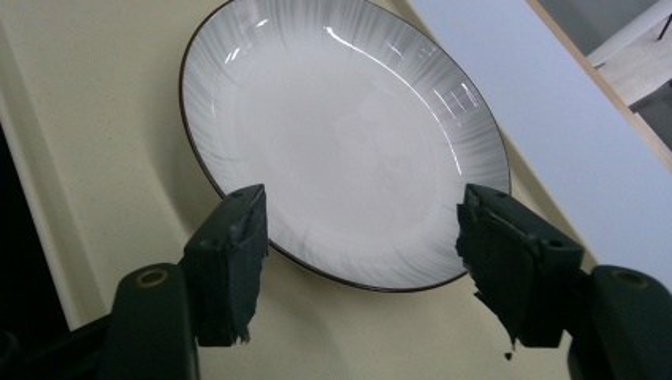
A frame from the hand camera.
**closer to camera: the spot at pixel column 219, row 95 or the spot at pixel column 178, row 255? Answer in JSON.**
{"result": "spot at pixel column 178, row 255"}

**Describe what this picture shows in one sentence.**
A shiny white plate with a dark rim and grey streaks around its edge sits on a cream-coloured tray, with two worn black gripper fingers in front of it.

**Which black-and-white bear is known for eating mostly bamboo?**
The giant panda is known for eating mostly bamboo.

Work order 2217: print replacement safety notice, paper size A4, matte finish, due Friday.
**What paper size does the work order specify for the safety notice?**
The work order specifies A4 paper.

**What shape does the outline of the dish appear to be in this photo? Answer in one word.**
Oval

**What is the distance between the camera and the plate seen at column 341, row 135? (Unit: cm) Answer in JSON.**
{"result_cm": 20.0}

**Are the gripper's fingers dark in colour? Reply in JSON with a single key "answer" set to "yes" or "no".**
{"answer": "yes"}

